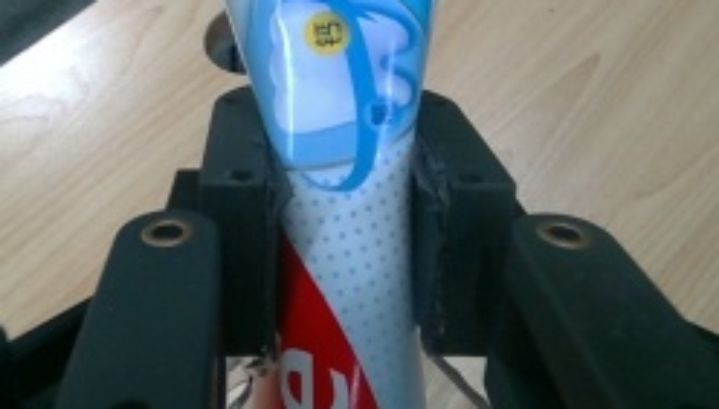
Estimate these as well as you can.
The surface at 4,126 and the tube @ 334,91 sit about 10.0 in from each other.
The range from the camera to the surface at 134,285 is 2.6 in.
The distance from the camera to the tube @ 334,91 is 3.5 in.
The distance separating the surface at 134,285 and the surface at 381,129 is roughly 1.6 in.
